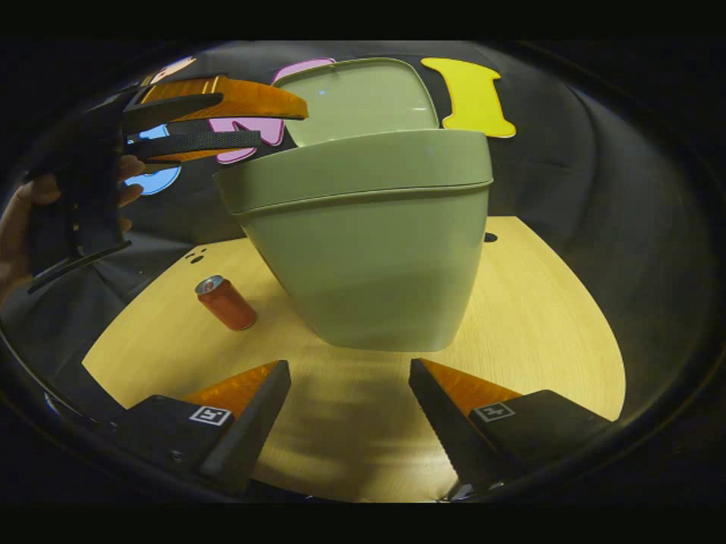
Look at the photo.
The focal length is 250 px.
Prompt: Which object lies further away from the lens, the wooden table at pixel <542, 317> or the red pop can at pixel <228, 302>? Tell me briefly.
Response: The red pop can, it's more distant.

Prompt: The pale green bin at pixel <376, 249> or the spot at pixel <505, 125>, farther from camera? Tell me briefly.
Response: Farther: the spot at pixel <505, 125>

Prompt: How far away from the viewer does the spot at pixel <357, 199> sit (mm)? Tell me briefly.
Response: It's 147 mm away.

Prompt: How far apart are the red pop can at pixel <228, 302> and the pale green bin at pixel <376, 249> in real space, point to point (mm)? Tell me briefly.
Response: About 292 mm.

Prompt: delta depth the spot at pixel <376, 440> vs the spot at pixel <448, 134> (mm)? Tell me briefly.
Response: The spot at pixel <376, 440> is 85 mm farther back.

